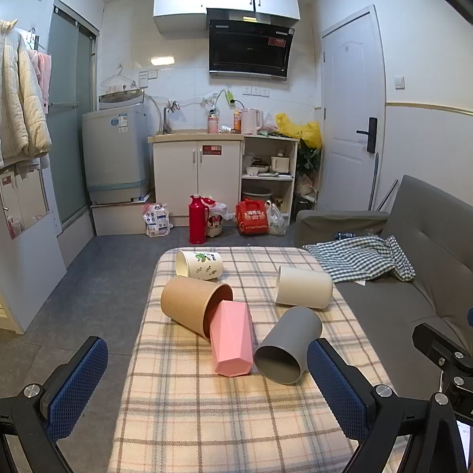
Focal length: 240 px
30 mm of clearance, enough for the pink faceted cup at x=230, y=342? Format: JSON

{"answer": false}

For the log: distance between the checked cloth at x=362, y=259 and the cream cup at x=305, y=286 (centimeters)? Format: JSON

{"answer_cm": 71.8}

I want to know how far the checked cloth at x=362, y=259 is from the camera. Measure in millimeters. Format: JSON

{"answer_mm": 901}

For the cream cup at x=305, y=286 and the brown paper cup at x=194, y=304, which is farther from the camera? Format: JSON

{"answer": "cream cup"}

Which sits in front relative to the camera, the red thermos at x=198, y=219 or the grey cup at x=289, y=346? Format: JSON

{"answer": "grey cup"}

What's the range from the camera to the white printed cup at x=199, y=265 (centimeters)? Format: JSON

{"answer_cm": 46.8}

